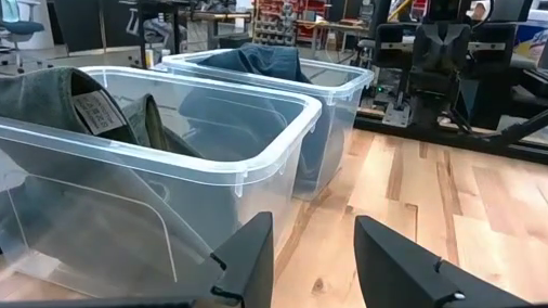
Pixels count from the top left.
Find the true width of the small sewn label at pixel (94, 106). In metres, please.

0.020

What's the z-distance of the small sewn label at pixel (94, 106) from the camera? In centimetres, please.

23.5

